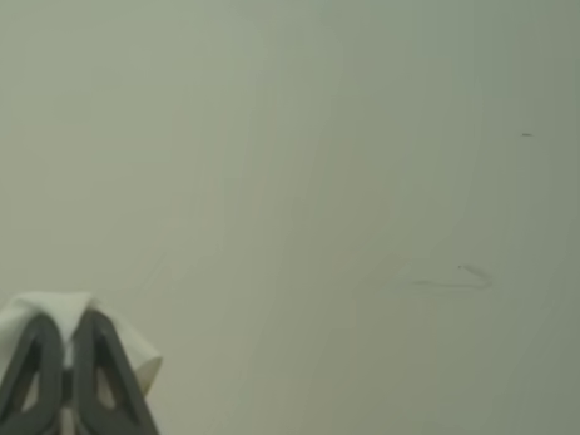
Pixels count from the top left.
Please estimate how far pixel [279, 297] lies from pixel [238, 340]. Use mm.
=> 40 mm
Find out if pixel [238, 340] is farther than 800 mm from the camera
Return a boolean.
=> false
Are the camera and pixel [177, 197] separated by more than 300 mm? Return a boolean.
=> true
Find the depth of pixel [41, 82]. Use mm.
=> 417 mm
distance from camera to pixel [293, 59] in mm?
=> 463 mm
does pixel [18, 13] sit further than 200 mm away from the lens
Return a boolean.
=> true
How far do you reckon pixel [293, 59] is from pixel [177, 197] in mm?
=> 124 mm
